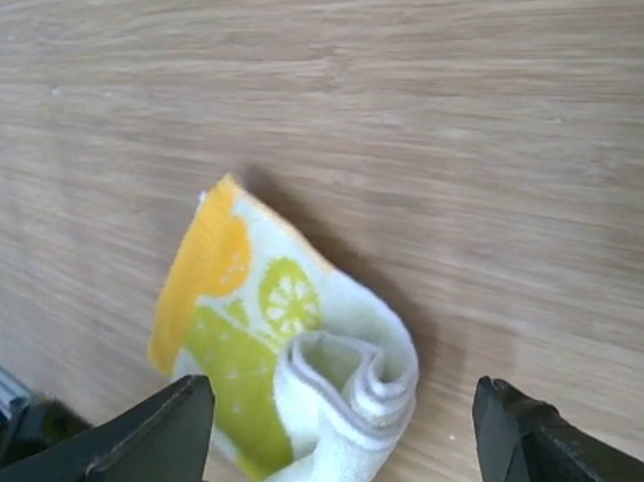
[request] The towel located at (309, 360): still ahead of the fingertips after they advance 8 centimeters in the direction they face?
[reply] no
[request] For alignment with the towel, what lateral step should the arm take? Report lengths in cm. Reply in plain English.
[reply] Looks like 1.4 centimeters left.
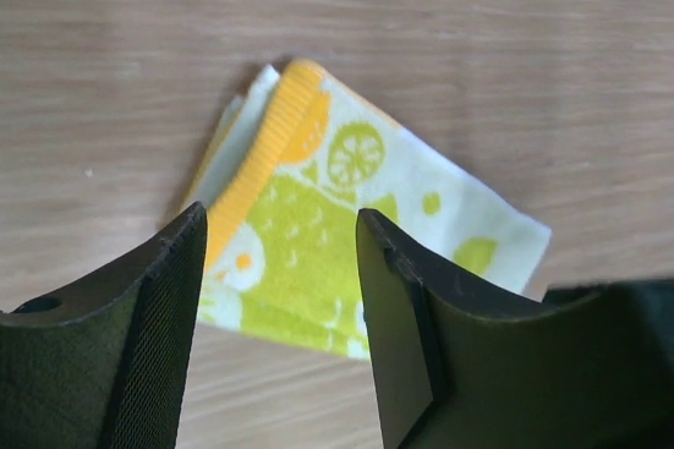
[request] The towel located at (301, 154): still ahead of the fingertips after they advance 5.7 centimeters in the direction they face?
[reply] yes
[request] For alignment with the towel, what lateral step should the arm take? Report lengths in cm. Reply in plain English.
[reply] Looks like 0.7 centimeters right.
